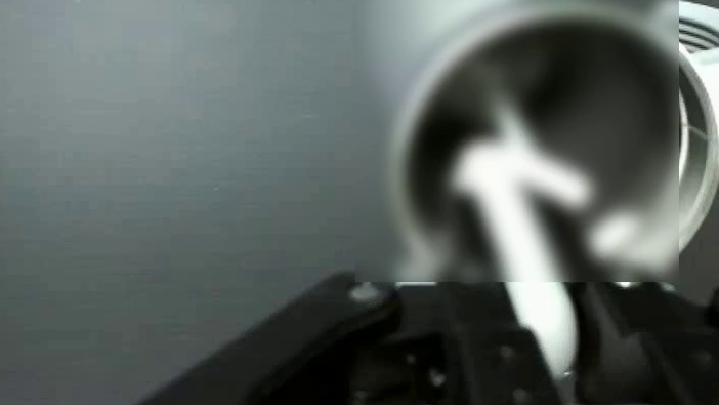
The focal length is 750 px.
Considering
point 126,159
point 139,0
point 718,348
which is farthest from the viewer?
point 126,159

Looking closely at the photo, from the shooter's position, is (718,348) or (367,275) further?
(367,275)

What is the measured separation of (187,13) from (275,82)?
59 mm

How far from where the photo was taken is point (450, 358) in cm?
10.6

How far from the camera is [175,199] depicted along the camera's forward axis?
17.49 inches

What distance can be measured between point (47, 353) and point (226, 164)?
0.174 m

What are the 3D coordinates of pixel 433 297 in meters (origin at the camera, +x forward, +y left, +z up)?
(0.131, -0.013, -0.016)

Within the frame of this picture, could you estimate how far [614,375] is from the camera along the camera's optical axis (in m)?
0.115

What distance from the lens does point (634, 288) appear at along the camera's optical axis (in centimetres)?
12.6

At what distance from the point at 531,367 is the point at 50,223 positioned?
408 mm

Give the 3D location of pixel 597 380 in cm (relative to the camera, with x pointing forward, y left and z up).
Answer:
(12.7, -4.0, -3.0)

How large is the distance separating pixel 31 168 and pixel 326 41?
18.7cm

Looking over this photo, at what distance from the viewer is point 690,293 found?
0.471 metres

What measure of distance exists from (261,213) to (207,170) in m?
0.041

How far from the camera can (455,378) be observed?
0.103 m

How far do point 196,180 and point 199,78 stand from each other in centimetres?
6.1

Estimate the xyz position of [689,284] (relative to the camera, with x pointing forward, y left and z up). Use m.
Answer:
(0.468, -0.206, -0.051)

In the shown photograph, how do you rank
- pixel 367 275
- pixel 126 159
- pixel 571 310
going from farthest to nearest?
1. pixel 367 275
2. pixel 126 159
3. pixel 571 310

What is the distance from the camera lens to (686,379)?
3.70 inches

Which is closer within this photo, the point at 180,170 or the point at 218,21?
the point at 218,21

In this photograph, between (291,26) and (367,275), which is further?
(367,275)

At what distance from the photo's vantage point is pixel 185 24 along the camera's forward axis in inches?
15.97

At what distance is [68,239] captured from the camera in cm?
45.4
